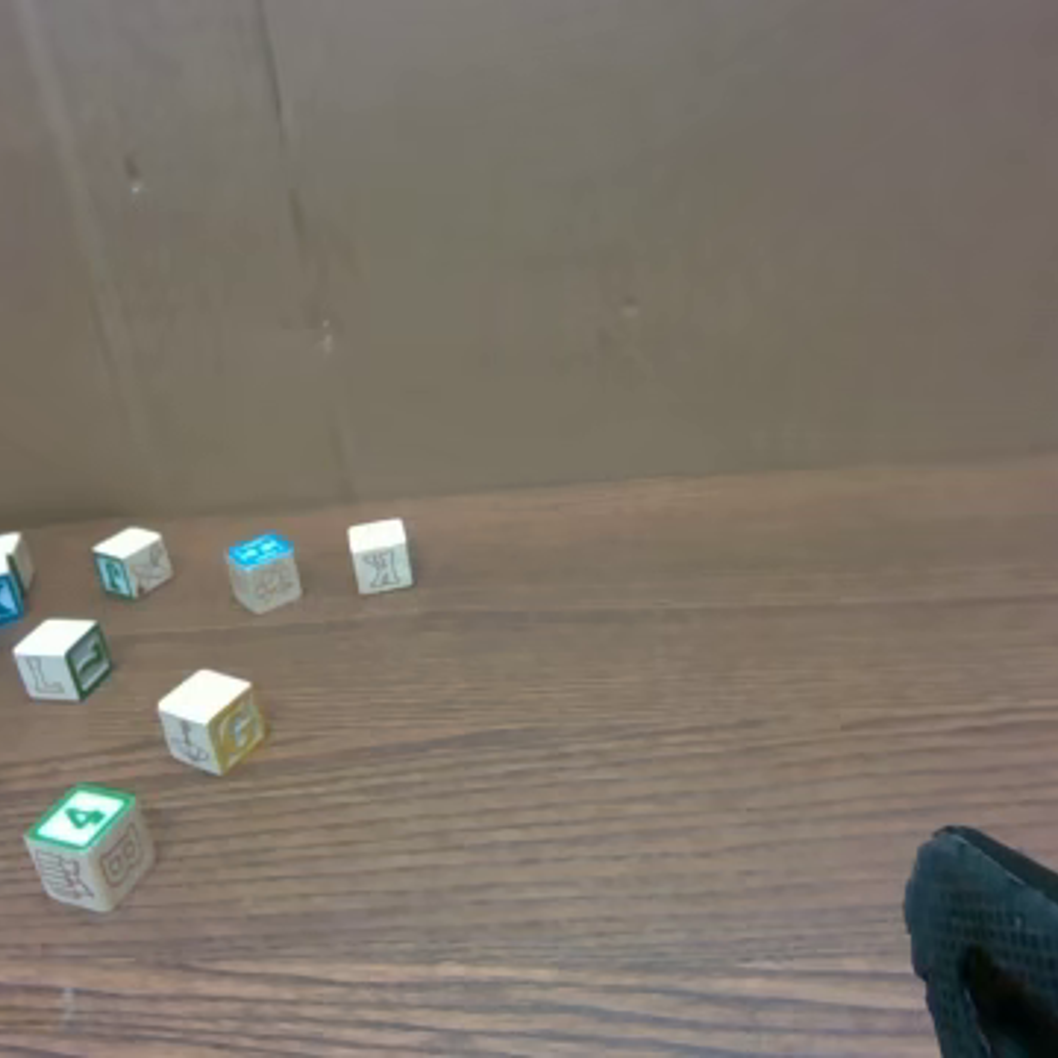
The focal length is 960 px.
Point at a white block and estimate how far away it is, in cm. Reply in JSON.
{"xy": [213, 721], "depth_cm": 39.4}
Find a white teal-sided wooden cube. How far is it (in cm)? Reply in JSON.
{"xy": [89, 839], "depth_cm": 33.5}
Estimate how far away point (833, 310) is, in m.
0.568
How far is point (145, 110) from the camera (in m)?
0.564
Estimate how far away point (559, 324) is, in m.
0.591
